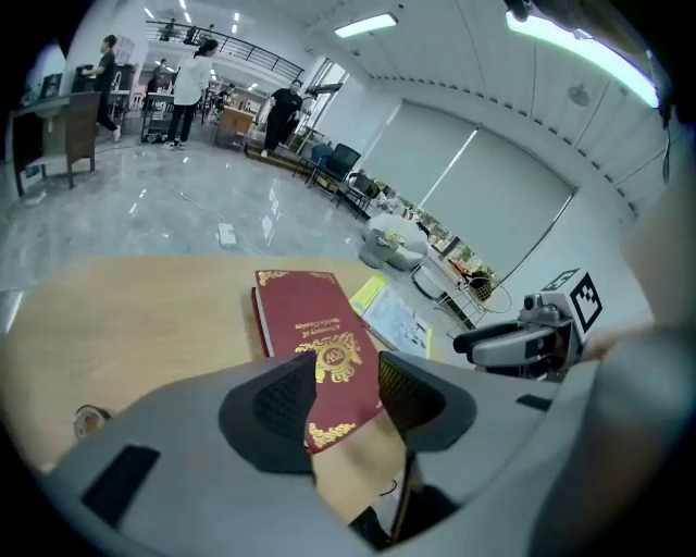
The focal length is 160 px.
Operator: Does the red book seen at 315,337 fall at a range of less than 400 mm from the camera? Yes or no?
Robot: Yes
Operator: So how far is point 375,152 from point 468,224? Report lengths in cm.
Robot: 226.6 cm
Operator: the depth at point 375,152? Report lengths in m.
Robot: 2.845 m
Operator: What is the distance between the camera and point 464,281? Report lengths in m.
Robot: 1.884 m
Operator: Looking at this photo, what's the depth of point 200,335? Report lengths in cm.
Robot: 17.6 cm
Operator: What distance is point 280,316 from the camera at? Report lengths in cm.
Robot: 22.7 cm
